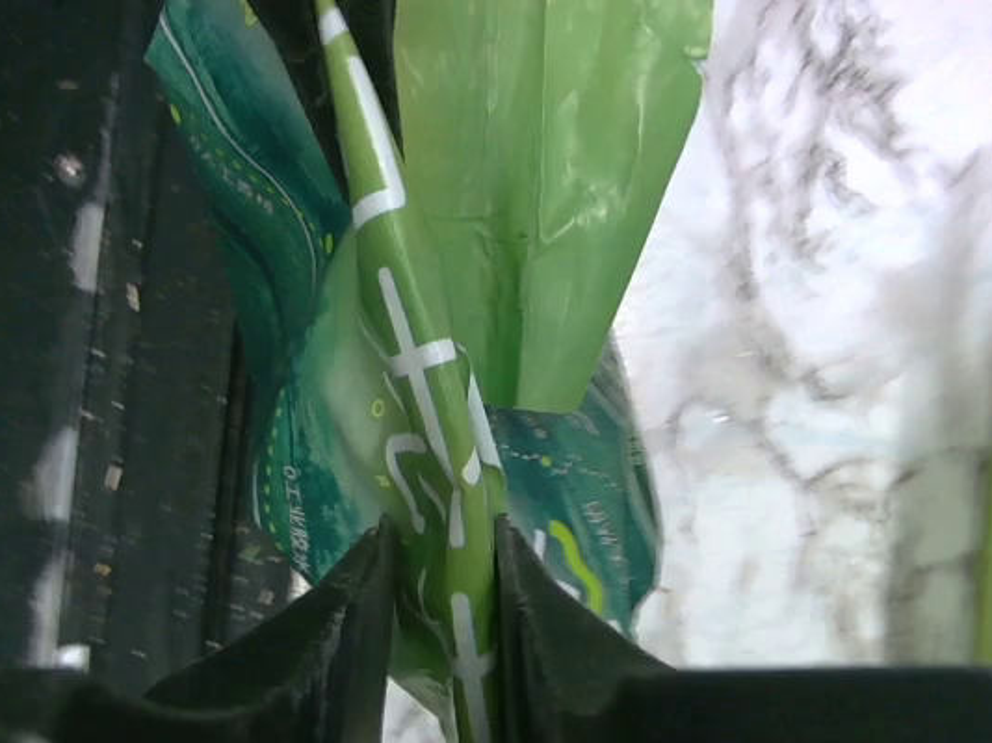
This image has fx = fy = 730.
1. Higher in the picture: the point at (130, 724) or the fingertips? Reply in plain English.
The fingertips are higher in the picture.
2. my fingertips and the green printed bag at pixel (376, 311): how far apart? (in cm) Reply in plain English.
The straight-line distance between the gripper tips and the green printed bag at pixel (376, 311) is 5.8 centimetres.
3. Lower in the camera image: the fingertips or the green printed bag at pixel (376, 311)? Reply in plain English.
The fingertips are lower in the camera image.
